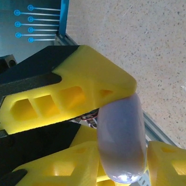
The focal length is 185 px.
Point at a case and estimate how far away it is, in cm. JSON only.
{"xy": [121, 141], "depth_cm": 7.8}
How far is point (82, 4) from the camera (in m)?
0.500
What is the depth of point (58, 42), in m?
0.674
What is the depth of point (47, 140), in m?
0.138
